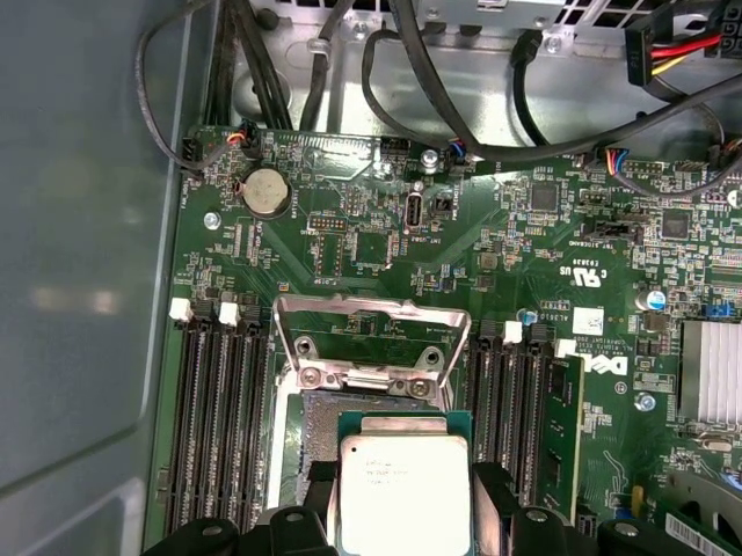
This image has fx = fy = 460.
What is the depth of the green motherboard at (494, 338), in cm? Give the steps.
Real span ~ 22.4 cm
Edges: (167, 338), (682, 338)
Apparent span = 682 - 167 = 515 px
Distance from the camera = focal length * real span / apparent span = 460 * 22.4 / 515 = 20.0 cm
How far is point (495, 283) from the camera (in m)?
0.201
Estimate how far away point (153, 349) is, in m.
0.196
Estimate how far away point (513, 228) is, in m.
0.202
